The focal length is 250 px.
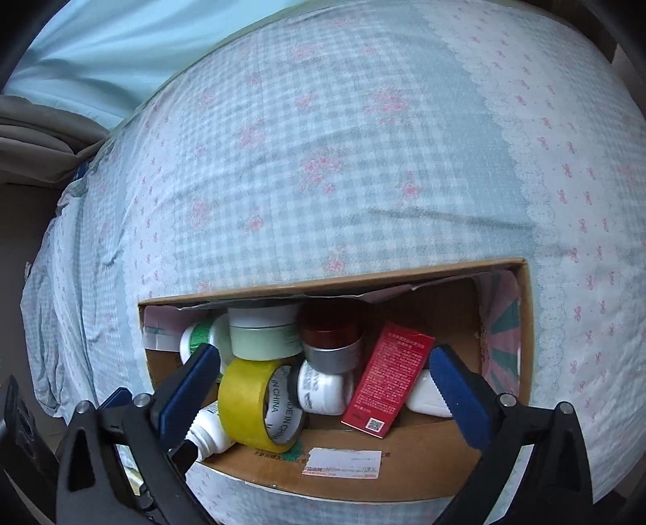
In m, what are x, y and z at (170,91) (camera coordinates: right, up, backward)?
(-0.304, 0.370, -0.316)

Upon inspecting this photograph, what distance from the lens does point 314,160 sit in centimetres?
22.8

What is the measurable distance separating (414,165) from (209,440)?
1.016 feet

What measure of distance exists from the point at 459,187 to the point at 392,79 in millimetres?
143

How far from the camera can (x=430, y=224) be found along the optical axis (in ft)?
0.643

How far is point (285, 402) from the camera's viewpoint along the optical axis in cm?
19.1

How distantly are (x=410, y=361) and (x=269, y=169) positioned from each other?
22.9 centimetres

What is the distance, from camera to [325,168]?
0.224 metres

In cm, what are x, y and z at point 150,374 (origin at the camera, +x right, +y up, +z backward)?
(-16.9, -9.6, -18.5)

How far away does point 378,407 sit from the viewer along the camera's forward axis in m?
0.174

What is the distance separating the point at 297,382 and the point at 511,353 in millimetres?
159

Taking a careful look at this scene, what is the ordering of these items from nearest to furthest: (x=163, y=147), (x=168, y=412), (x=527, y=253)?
(x=168, y=412), (x=527, y=253), (x=163, y=147)

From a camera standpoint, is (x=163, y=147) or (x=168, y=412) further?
(x=163, y=147)

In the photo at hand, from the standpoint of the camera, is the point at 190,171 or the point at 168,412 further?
the point at 190,171

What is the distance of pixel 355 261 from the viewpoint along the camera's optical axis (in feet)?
0.714

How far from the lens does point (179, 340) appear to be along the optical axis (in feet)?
0.719

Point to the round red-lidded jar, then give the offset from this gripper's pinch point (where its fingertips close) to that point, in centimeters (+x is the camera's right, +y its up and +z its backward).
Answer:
(332, 341), offset (0.6, -1.1, -4.7)

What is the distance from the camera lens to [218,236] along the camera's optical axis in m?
0.266
